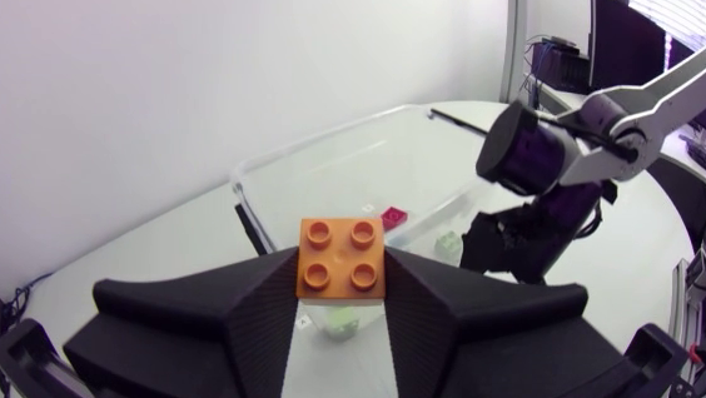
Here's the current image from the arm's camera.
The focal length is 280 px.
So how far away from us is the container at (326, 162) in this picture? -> 14.2 inches
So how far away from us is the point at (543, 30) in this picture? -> 56.4 inches
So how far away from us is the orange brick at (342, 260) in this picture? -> 3.9 inches
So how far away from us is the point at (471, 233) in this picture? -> 11.3 inches
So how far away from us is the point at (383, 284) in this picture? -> 3.8 inches
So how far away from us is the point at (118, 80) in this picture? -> 13.1 inches
